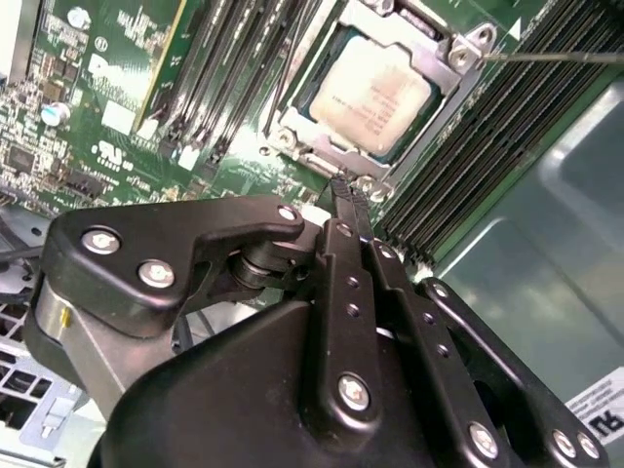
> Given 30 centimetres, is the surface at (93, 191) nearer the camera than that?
Yep
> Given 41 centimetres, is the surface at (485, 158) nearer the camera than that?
Yep
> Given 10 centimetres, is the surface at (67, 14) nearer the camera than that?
Nope
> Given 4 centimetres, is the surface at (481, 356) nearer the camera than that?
Nope
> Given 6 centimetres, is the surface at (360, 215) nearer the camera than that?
Nope
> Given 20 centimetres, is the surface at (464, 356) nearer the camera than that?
Yep
